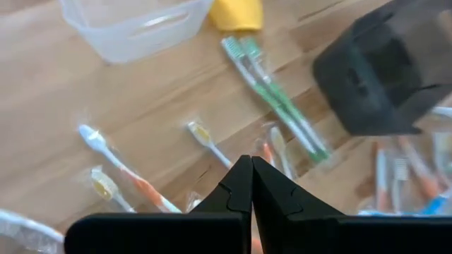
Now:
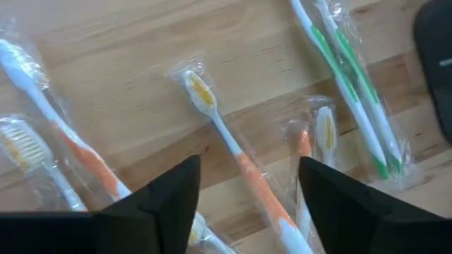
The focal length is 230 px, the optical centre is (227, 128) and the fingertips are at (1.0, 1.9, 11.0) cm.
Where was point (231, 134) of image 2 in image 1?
[223, 155]
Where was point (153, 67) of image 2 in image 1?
[169, 123]
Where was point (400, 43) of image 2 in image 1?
[307, 82]
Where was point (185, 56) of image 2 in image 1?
[186, 113]
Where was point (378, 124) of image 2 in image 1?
[306, 132]
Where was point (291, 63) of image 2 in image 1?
[248, 106]
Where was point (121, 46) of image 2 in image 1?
[149, 115]
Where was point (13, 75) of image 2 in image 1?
[93, 144]
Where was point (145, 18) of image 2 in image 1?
[159, 97]
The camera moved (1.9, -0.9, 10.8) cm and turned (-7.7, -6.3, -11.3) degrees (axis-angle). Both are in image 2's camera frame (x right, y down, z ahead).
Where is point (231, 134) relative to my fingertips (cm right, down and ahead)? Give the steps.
Same point in image 1: (223, 155)
Lens distortion: small
Corrected for the turn = (223, 155) rotated by (7.7, 6.3, 11.3) degrees = (246, 125)
Parallax in x = 246 - 231 = 15 px
Pixels from centre = 246 - 227 = 19 px
Depth = (focal length * move right - pixels from centre * move ahead) / parallax = (230 * 1.9 - 19 * 10.8) / 15 = (437 - 205.2) / 15 = 231.8 / 15 = 15.5 cm
Right of the camera = (x - centre x) * depth / focal length = (231 - 227) * 15.5 / 230 = 0.3 cm
Down from the camera = (y - centre y) * depth / focal length = (134 - 128) * 15.5 / 230 = 0.4 cm
From the fingertips = (right, down, depth) - fingertips = (0.3, 0.4, 15.5) - (1.0, 1.9, 11.0) = (-0.7, -1.5, 4.5) cm
Between the fingers? no
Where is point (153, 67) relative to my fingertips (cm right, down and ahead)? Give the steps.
Same point in image 1: (169, 123)
Lens distortion: small
Corrected for the turn = (169, 123) rotated by (7.7, 6.3, 11.3) degrees = (200, 84)
Parallax in x = 200 - 153 = 47 px
Pixels from centre = 200 - 227 = -27 px
Depth = (focal length * move right - pixels from centre * move ahead) / parallax = (230 * 1.9 - (-27) * 10.8) / 47 = (437 - (-291.6)) / 47 = 728.6 / 47 = 15.5 cm
Right of the camera = (x - centre x) * depth / focal length = (153 - 227) * 15.5 / 230 = -5.0 cm
Down from the camera = (y - centre y) * depth / focal length = (67 - 128) * 15.5 / 230 = -4.1 cm
From the fingertips = (right, down, depth) - fingertips = (-5.0, -4.1, 15.5) - (1.0, 1.9, 11.0) = (-6.0, -6.0, 4.5) cm
Between the fingers? no
